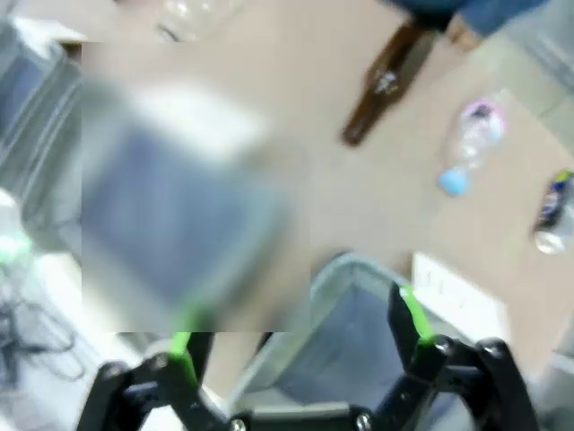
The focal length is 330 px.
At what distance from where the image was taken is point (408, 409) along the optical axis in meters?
0.071

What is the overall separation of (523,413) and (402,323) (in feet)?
0.221

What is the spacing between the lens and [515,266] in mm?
316

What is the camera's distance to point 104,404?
0.244 feet

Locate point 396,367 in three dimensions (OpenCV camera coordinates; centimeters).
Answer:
(12.3, 15.2, 31.1)

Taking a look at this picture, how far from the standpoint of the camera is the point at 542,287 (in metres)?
0.312

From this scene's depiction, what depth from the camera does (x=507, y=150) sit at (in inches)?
12.76

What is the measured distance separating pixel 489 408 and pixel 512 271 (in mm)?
324

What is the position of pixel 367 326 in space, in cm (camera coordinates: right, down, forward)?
(8.7, 10.3, 31.2)

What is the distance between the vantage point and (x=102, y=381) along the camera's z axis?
8.4cm

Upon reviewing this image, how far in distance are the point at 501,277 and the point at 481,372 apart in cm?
30.4

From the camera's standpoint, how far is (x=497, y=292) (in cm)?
31.7

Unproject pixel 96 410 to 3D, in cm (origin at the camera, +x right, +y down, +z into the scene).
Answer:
(-5.2, 5.3, 7.1)

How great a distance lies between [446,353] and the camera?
91 mm

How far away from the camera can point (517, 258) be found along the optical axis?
0.317 m
